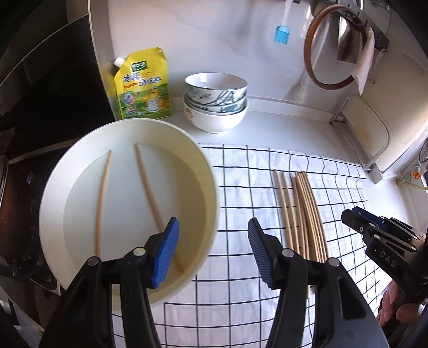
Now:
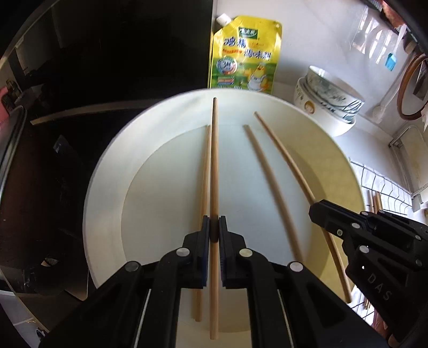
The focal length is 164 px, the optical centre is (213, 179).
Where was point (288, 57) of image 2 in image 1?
[178, 73]
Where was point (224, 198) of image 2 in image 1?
[112, 199]
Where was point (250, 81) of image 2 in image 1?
[149, 104]
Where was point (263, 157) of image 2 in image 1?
[142, 166]
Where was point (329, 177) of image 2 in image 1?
[198, 170]
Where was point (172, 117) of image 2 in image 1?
[84, 151]
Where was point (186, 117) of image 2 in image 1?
[93, 149]
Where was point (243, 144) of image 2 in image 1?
[130, 159]
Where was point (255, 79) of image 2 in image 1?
[152, 102]
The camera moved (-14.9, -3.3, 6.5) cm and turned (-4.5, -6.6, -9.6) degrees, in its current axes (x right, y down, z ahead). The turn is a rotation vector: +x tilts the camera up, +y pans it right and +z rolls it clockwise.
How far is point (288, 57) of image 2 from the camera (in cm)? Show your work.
Match in image 1: (178, 73)
Lens distortion: too large to triangulate
Estimated depth ≈ 23.2 cm
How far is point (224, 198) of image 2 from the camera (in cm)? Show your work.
Match in image 1: (112, 199)
Lens distortion: too large to triangulate
Estimated depth ≈ 18.0 cm
